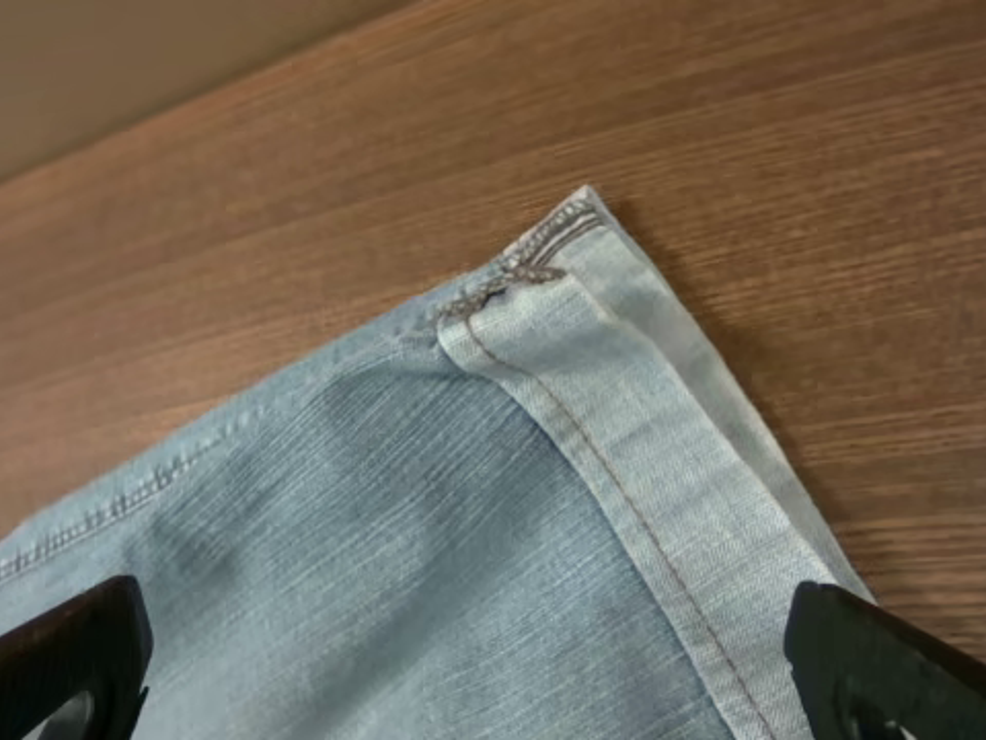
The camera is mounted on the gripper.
Q1. Determine if the end effector, advanced 3 cm along its pointing direction, would still be short of the denim. Reply YES or NO.
A1. YES

Q2. Gripper aimed at the denim, within 3 cm? Reply YES or NO.
A2. NO

